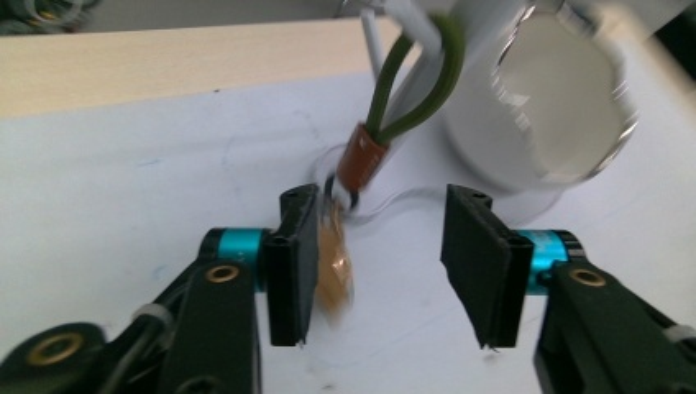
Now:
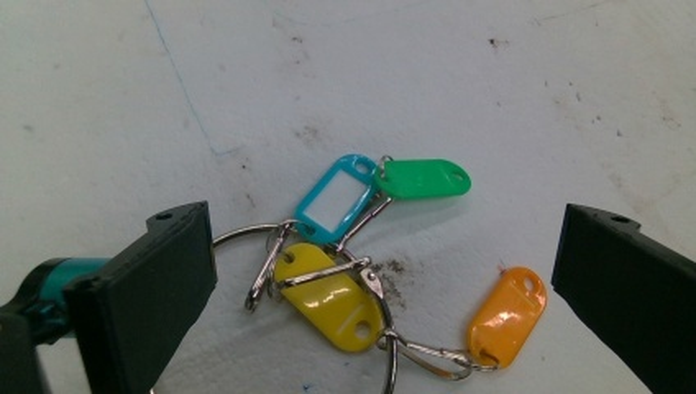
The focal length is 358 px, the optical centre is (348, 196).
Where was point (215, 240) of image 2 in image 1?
out of view
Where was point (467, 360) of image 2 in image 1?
out of view
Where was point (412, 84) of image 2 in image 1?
out of view
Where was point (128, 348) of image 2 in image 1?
on the gripper
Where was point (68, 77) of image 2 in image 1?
out of view
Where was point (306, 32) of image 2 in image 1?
[336, 373]
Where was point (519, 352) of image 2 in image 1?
out of view
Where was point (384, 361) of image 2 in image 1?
out of view
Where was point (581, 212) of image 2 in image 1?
on the gripper
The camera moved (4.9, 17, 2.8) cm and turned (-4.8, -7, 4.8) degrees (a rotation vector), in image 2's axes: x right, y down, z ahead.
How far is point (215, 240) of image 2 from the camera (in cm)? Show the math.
Same point in image 1: out of view, so can't triangulate
Estimated depth ≈ 13.7 cm
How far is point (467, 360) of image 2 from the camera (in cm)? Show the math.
Same point in image 1: out of view, so can't triangulate
Estimated depth ≈ 13.7 cm
